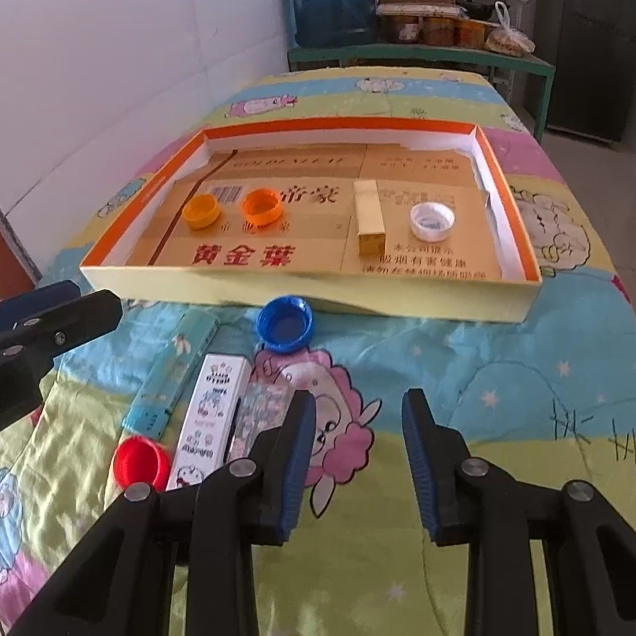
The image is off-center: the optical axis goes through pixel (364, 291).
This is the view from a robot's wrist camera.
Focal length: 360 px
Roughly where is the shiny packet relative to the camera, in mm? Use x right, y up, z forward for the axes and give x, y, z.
(-45, -46, 145)
